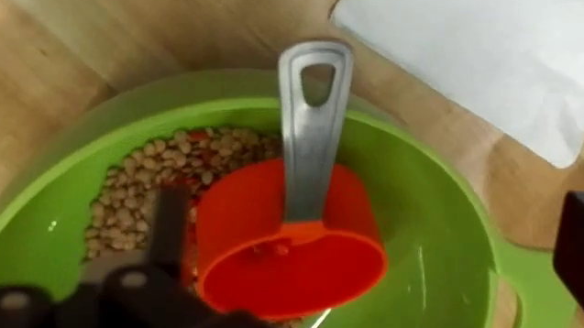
In the real world, how wide is the grey handle at x=313, y=123? Measure in cm. Answer in JSON.
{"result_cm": 1.7}
What depth does the camera see the grey handle at x=313, y=123 at? Measure in cm. Answer in JSON.
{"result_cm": 18.9}
What's the camera depth reading for the green bowl at x=419, y=320? Measure in cm. Answer in JSON.
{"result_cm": 28.1}
Could you work out the distance between the green bowl at x=419, y=320 and the orange-red measuring cup at x=292, y=258? Measure in cm. Answer in JSON.
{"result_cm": 5.9}
